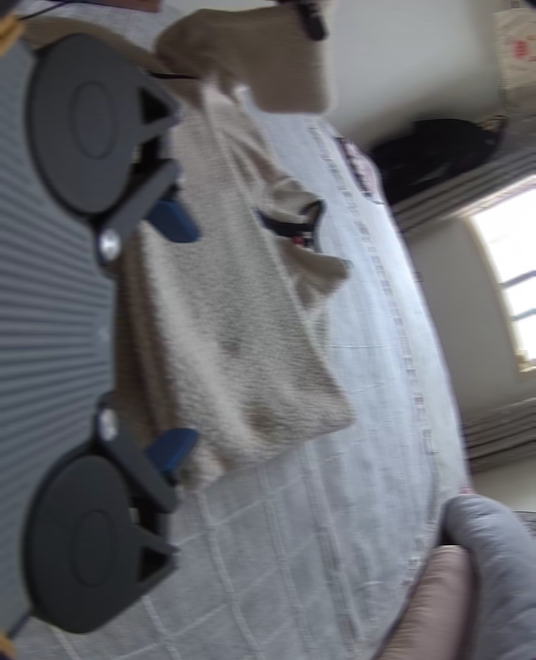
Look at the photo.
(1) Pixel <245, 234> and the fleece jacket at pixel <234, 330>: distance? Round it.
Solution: Approximately 4 inches
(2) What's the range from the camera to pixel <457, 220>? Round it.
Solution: Approximately 75 inches
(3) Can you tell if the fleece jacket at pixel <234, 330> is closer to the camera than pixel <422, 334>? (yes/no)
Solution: Yes
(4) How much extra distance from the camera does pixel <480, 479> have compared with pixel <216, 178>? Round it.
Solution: Approximately 53 inches
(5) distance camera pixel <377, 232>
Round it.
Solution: Approximately 38 inches
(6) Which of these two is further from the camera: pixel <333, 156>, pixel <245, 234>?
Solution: Pixel <333, 156>
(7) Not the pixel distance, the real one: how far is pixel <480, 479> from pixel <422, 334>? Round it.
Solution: Approximately 62 inches
